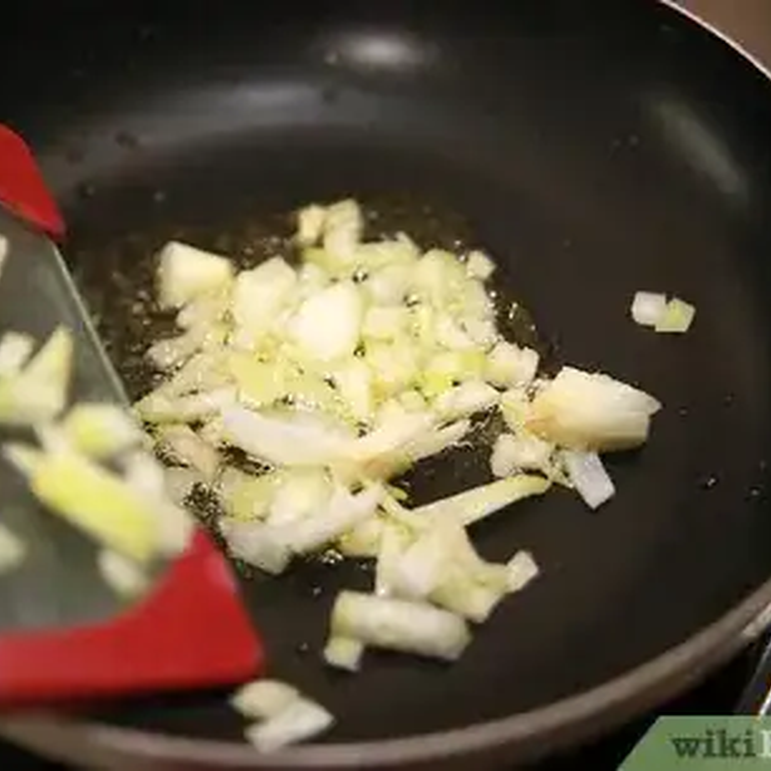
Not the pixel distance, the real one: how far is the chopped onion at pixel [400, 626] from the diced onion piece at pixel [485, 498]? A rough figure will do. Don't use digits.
Four centimetres.
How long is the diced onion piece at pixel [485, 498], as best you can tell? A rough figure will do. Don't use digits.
Three centimetres.
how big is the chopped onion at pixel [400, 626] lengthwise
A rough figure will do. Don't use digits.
Three centimetres.
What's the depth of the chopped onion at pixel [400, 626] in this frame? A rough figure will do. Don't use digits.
Forty-seven centimetres.
